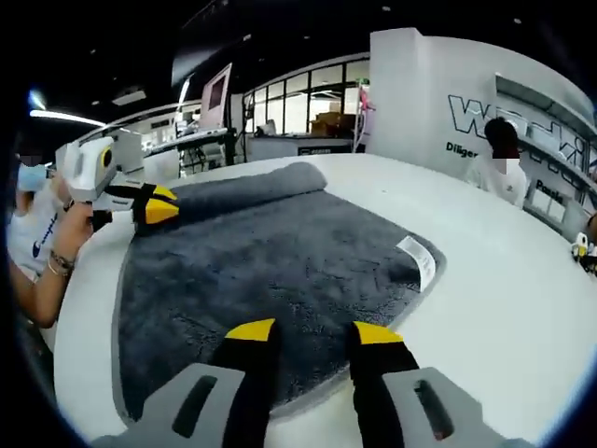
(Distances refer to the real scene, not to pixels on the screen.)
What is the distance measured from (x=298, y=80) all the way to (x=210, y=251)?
16.899ft

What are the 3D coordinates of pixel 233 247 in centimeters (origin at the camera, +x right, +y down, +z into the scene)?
(-7.8, 1.6, 19.6)

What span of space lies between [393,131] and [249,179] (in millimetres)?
2563

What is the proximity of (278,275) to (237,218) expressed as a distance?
0.422 ft

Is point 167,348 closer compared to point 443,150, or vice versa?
point 167,348

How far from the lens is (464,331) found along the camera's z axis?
0.345 ft

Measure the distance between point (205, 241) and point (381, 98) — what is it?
9.253ft

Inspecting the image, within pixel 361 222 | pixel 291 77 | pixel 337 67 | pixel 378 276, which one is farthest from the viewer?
pixel 291 77

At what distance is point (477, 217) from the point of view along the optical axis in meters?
0.307

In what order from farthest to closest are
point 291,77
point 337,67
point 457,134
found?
1. point 291,77
2. point 337,67
3. point 457,134

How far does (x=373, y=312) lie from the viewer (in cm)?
12.8

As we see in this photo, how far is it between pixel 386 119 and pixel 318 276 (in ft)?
8.947

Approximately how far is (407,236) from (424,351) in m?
0.145

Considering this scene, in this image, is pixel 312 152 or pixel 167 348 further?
pixel 312 152

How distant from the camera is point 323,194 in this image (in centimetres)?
34.5

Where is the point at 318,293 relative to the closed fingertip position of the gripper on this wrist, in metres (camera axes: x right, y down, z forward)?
(-0.004, -0.009, 0.018)

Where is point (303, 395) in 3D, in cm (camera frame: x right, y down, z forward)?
(-0.3, 8.4, 7.7)

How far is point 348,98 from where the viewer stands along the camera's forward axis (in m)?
3.126

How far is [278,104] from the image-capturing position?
4550 mm

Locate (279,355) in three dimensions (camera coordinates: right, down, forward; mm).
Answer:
(-17, 71, 99)

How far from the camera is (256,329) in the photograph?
0.303 feet

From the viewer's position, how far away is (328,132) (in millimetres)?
2566

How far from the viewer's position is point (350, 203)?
0.311 metres

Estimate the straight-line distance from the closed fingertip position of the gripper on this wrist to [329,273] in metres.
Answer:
0.044

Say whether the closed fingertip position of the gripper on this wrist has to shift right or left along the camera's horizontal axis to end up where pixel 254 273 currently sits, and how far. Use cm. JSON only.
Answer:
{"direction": "left", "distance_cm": 5.9}

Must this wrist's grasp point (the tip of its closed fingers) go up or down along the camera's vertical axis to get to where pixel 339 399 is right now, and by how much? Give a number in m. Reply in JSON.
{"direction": "down", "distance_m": 0.034}

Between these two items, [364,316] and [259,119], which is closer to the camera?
[364,316]
